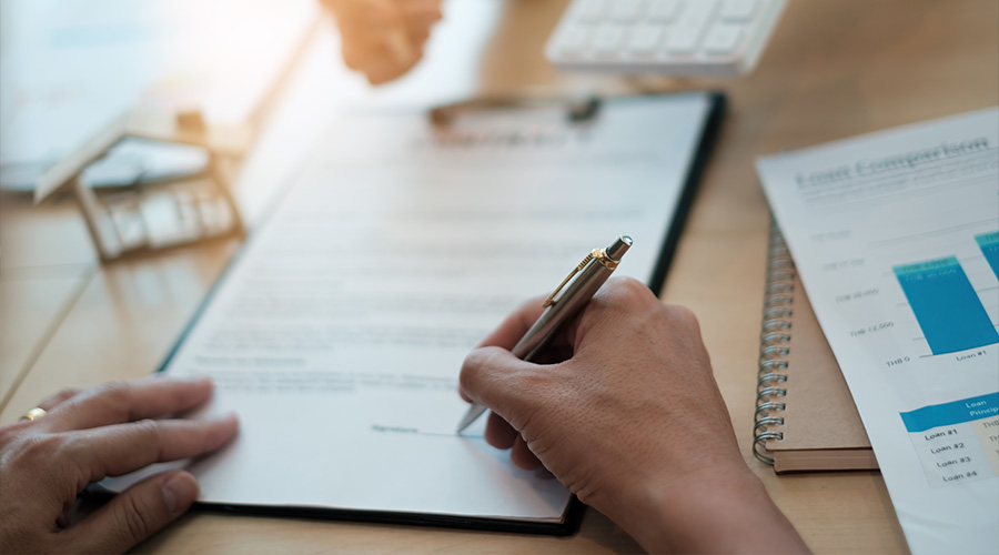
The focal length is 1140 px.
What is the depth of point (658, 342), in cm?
50.5
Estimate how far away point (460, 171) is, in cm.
73.4
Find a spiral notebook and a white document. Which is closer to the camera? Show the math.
Spiral notebook: at (801, 383), depth ≈ 52.1 cm
White document: at (419, 299), depth ≈ 63.5 cm
Depths: 52.1 < 63.5
Closer: spiral notebook
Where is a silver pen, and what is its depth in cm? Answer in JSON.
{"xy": [564, 306], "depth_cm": 51.1}
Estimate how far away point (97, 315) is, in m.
0.680
